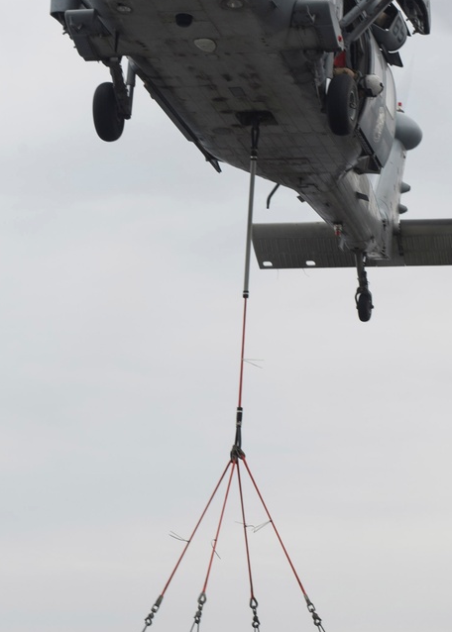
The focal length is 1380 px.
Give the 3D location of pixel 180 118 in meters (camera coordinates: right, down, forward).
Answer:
(-0.61, -2.65, 18.62)

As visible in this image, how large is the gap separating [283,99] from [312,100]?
0.37 metres

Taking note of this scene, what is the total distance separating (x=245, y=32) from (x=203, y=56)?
0.74 m

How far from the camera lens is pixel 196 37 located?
16561 millimetres

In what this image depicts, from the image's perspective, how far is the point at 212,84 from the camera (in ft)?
57.7

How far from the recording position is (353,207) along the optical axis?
866 inches

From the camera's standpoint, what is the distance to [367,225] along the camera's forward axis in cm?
2330

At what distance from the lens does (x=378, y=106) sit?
2034 centimetres

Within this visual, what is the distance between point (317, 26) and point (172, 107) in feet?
8.42

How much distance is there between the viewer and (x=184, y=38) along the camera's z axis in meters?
16.6

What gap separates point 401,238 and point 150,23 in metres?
10.5

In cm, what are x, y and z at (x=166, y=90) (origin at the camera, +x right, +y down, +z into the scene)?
(-78, -290, 1789)

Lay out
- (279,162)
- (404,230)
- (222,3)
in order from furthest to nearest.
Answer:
(404,230), (279,162), (222,3)

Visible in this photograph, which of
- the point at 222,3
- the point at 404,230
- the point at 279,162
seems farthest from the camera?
the point at 404,230

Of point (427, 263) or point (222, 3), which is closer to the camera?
point (222, 3)

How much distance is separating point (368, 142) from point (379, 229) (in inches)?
179

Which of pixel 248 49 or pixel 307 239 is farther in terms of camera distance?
pixel 307 239

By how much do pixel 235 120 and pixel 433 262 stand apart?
849 centimetres

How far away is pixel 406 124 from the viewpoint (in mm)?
24795

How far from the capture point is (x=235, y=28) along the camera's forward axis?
16350mm

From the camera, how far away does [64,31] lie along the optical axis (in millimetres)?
17726

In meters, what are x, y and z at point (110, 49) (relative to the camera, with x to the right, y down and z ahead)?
(-1.46, -3.38, 17.54)

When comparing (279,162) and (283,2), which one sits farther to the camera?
(279,162)
